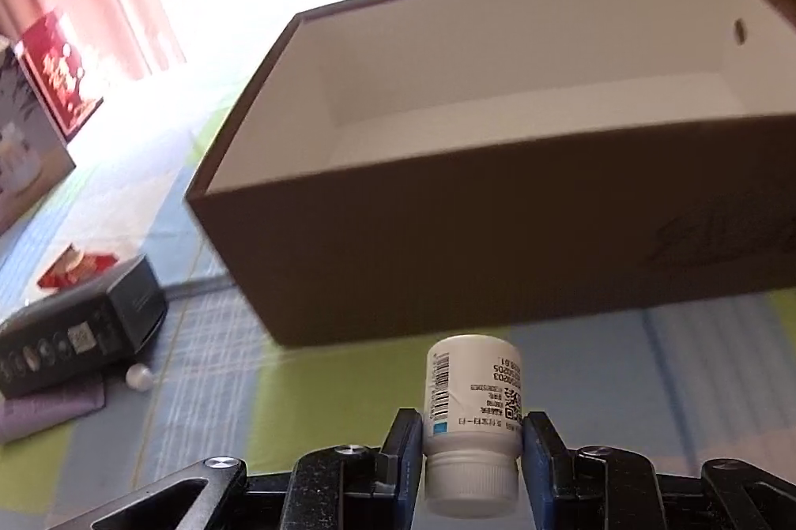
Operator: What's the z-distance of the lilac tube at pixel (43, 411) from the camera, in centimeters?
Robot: around 32.4 cm
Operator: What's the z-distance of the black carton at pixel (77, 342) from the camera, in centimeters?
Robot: around 32.0 cm
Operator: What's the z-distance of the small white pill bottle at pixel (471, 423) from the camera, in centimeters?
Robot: around 12.5 cm
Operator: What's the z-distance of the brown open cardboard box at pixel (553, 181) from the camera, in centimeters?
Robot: around 25.3 cm
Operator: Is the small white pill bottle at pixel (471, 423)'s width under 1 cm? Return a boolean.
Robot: false
